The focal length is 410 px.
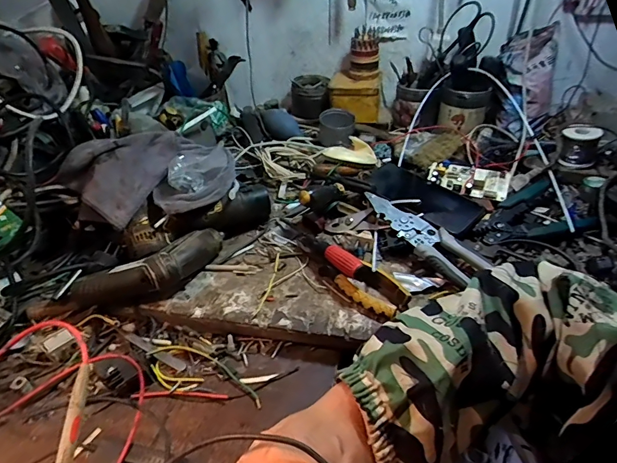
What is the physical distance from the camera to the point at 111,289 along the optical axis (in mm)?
450

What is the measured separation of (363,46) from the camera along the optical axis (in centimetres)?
78.8

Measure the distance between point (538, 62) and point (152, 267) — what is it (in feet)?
2.478

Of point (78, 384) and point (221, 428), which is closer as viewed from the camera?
point (78, 384)

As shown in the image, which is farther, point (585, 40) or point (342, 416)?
point (585, 40)

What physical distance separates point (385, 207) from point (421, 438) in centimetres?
32.4

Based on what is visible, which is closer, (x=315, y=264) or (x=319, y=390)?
(x=319, y=390)

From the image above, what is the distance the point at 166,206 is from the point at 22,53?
0.479 metres

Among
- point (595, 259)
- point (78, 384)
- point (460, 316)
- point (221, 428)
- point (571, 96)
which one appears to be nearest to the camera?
point (78, 384)

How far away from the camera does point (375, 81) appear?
82.6 cm

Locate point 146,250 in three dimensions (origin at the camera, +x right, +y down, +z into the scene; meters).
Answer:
(-0.197, 0.023, 0.494)

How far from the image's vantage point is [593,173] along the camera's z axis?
62.6 cm

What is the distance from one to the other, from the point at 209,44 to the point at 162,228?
1.541ft

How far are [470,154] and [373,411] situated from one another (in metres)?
0.525

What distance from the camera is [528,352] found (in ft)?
1.039

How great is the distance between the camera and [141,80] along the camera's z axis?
785 mm

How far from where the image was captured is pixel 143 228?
19.98 inches

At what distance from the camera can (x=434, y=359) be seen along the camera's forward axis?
283 millimetres

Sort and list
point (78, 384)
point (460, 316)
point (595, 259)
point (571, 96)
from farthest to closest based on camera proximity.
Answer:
point (571, 96) → point (595, 259) → point (460, 316) → point (78, 384)

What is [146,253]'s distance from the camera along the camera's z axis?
49.4 cm

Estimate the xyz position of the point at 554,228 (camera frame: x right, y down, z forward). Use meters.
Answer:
(0.327, -0.004, 0.536)

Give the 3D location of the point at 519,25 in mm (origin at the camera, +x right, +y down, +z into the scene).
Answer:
(475, -463, 909)

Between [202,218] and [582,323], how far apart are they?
42.6 cm
